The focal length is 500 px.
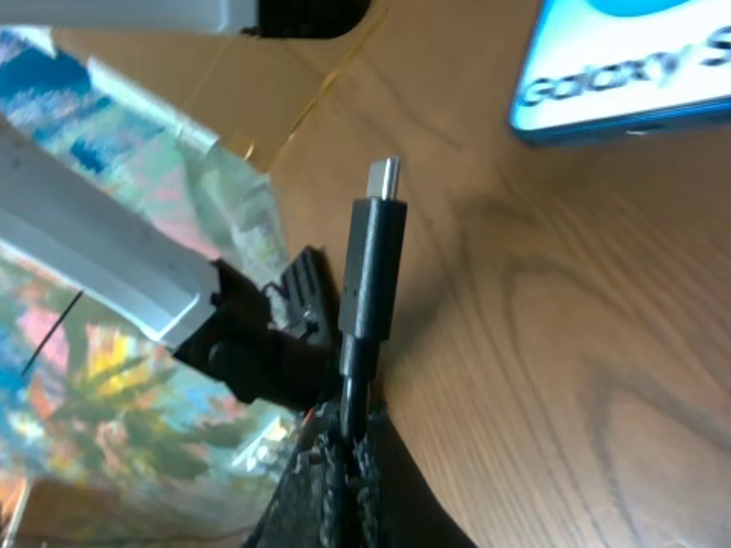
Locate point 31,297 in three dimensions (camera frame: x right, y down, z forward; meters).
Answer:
(-0.683, 0.048, 0.961)

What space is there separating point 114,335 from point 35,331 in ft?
0.53

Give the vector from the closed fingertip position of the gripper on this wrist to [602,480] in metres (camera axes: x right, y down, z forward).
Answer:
(0.131, 0.075, 0.174)

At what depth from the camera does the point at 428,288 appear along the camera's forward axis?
0.43 meters

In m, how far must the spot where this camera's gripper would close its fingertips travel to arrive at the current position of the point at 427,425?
0.29

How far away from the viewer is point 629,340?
28.9 cm

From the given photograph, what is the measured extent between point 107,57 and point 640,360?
0.81 metres

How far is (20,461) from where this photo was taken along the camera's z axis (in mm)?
1234

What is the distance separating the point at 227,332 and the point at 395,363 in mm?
149

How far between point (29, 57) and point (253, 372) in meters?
0.68

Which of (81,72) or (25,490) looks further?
(25,490)

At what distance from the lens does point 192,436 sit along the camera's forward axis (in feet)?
4.38

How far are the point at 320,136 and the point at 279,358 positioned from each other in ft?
1.57

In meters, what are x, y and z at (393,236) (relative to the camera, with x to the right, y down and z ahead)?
(0.005, -0.007, 0.087)

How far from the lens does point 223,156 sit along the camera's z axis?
889mm

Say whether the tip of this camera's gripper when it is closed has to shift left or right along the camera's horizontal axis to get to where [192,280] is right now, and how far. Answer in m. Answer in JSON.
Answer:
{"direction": "left", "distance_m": 0.114}

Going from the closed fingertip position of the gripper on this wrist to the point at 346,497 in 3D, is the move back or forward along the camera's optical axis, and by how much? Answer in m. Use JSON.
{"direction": "back", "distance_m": 0.030}

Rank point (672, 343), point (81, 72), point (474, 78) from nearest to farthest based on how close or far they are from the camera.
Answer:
point (672, 343) → point (474, 78) → point (81, 72)

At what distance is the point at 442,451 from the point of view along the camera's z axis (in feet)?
1.15

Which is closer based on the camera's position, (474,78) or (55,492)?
(474,78)

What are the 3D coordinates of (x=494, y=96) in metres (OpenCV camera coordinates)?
(0.123, -0.171, 0.481)

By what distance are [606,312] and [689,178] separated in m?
0.09

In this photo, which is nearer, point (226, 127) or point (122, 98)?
point (122, 98)

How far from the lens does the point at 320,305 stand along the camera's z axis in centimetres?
50.5

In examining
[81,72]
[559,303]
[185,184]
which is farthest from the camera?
[185,184]

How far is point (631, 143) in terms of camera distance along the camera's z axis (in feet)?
1.13

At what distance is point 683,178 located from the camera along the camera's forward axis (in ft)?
1.01
